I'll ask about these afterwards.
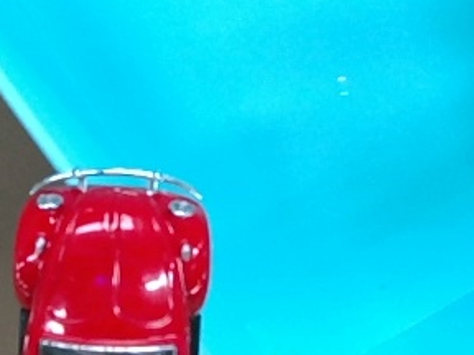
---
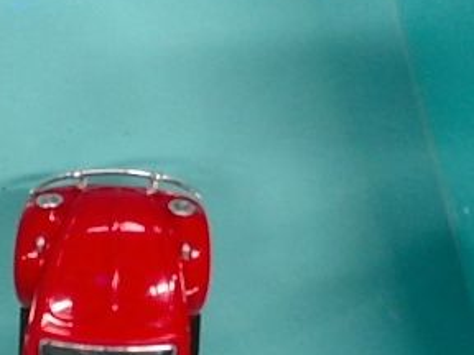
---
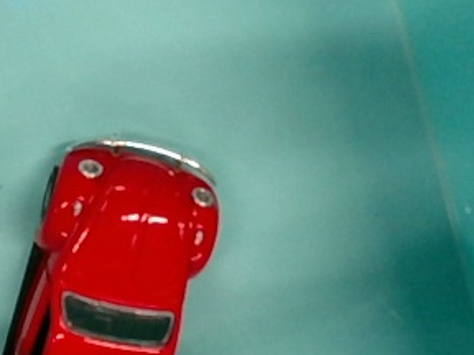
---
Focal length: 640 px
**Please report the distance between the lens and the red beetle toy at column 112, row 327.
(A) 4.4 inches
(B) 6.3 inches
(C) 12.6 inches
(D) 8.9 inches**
(B)

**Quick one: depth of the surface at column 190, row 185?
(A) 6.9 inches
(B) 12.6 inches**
(A)

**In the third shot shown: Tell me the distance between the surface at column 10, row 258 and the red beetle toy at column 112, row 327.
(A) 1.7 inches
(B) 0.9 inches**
(A)

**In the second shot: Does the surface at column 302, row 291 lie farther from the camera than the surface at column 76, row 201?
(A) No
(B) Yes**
(B)

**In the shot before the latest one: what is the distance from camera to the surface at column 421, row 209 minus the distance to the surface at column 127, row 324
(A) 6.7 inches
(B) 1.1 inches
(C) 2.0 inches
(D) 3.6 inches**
(D)

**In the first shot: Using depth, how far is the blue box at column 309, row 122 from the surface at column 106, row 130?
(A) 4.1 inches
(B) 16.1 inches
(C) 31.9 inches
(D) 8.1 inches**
(A)

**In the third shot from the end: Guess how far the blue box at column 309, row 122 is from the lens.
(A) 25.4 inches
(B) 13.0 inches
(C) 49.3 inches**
(B)

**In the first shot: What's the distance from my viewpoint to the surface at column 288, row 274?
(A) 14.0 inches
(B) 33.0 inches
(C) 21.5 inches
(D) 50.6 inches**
(A)

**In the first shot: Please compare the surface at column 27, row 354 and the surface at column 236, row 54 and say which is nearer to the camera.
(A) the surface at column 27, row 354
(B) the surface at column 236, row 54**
(A)

